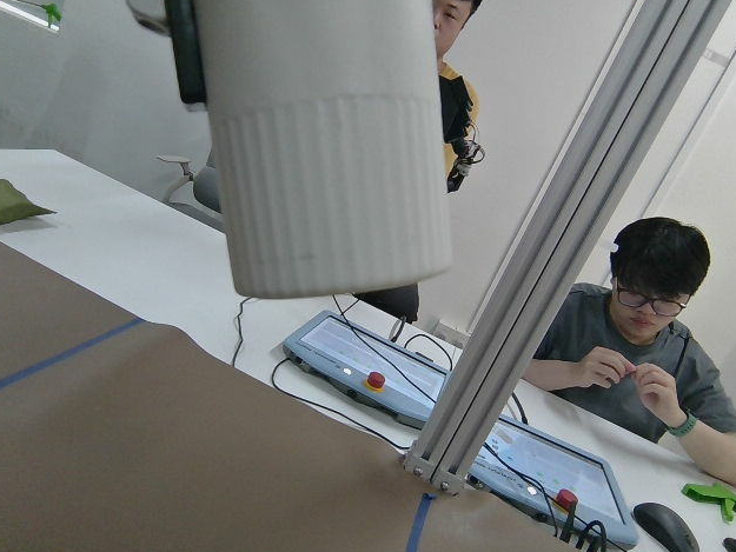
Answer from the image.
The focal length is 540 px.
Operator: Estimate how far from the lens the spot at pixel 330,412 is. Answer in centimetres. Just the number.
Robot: 85.0
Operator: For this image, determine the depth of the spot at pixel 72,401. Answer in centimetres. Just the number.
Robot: 50.6
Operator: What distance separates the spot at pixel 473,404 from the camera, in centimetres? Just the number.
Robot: 56.7
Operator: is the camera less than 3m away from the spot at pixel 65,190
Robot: Yes
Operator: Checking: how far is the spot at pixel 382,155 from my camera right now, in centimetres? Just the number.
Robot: 17.5
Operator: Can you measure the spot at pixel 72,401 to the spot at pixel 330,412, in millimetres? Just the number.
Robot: 417
